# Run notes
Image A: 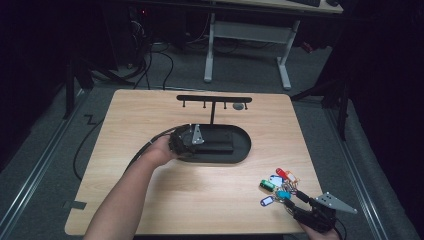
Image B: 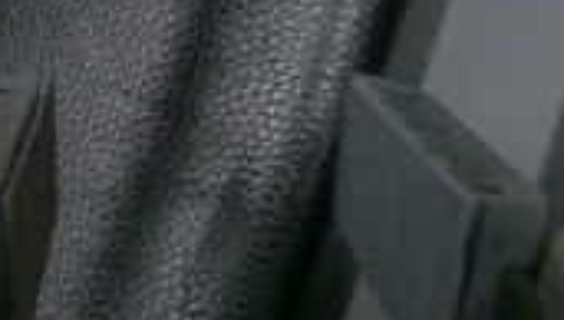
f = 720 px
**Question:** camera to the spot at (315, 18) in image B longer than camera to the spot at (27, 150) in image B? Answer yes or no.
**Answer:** Yes

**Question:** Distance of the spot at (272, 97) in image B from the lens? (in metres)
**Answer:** 0.141 meters

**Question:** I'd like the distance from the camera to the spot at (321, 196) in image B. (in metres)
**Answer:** 0.142 meters

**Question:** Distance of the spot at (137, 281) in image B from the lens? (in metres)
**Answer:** 0.141 meters

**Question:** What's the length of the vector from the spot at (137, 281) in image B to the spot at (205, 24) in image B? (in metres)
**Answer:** 0.053 meters

